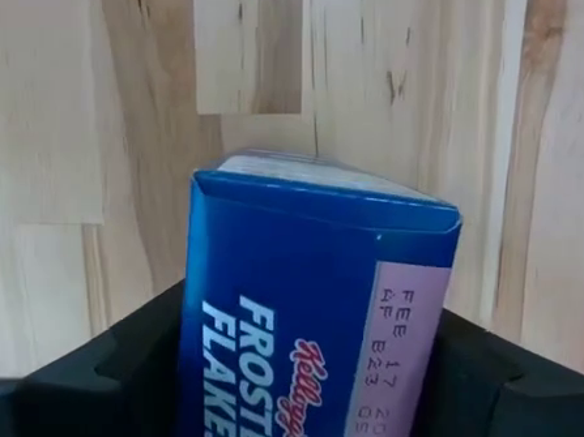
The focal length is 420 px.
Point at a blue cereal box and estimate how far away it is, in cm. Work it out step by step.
Pixel: (320, 326)
Edges: (183, 301), (439, 319)
Span in pixels = √((439 − 183)² + (319 − 301)²) = 257 px
True span ≈ 4.0 cm
Distance = focal length × true span ÷ span in pixels = 420 × 4.0 ÷ 257 = 6.5 cm
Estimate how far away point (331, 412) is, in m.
0.066
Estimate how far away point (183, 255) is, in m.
0.194
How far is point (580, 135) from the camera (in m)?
0.175
